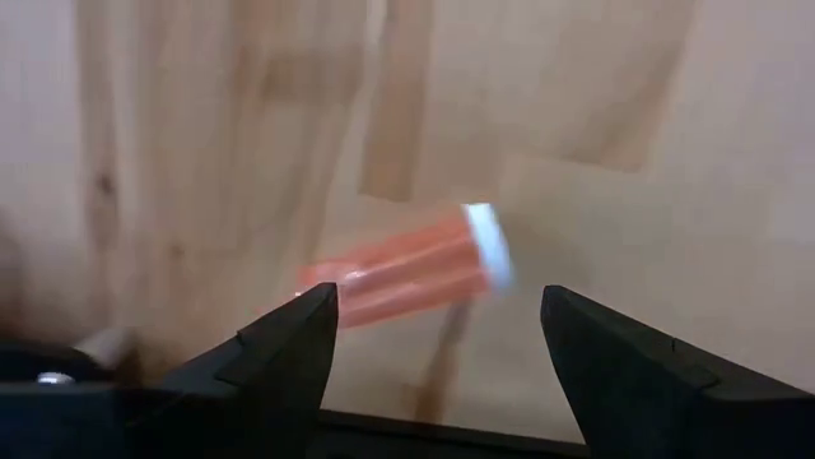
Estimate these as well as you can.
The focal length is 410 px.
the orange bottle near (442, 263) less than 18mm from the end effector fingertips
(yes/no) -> no
